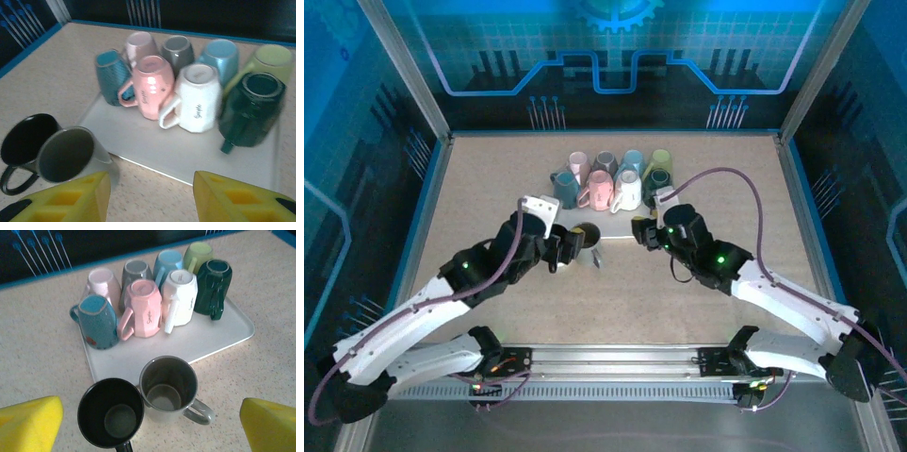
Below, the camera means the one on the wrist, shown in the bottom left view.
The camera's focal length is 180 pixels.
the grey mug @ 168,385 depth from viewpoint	34 centimeters.
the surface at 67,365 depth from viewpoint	38 centimeters.
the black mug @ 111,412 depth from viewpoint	32 centimeters.
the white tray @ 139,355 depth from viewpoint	39 centimeters.
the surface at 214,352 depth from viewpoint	39 centimeters.
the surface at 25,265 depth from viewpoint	52 centimeters.
